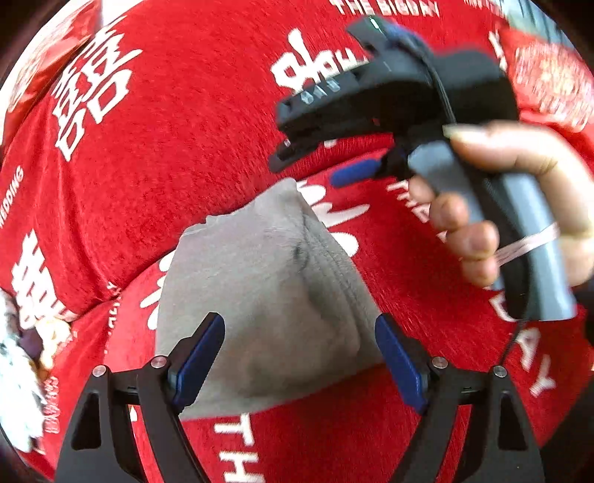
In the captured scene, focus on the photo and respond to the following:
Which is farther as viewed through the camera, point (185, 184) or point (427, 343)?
point (185, 184)

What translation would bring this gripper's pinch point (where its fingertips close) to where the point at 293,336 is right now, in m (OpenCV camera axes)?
(-0.004, 0.029, 0.038)

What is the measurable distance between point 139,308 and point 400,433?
0.408m

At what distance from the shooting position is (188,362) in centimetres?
7.5

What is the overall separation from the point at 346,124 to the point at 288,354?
16.4 cm

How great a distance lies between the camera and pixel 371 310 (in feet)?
0.544

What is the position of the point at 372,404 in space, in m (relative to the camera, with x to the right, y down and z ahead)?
(0.054, 0.110, 0.135)

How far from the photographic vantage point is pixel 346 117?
4.21 inches

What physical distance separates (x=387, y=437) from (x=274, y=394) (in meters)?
0.094

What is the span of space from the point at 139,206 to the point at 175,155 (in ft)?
0.352

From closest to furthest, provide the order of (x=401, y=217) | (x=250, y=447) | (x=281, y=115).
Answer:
(x=281, y=115)
(x=250, y=447)
(x=401, y=217)

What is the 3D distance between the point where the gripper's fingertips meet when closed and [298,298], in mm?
56

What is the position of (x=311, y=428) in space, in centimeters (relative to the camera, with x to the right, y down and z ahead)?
(0.9, 13.1, 13.6)

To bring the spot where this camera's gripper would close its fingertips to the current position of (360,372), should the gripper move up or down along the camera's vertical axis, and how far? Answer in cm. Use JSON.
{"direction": "down", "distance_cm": 5.6}

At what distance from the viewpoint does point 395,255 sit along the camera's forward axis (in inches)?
8.57

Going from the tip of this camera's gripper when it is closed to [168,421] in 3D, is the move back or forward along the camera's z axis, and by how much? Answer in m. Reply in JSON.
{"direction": "back", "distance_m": 0.086}

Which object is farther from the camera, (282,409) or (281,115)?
(282,409)

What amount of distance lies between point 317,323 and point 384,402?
0.269 feet

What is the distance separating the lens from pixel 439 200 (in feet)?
0.323

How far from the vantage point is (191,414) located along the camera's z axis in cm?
16.0

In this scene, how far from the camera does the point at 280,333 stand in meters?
0.172

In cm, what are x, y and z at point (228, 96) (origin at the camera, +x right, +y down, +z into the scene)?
(-10.5, -23.3, 26.9)

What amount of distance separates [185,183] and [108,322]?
37.1cm

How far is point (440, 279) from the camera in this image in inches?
7.15

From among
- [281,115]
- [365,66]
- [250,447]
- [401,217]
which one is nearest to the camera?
[365,66]

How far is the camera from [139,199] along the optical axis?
304mm
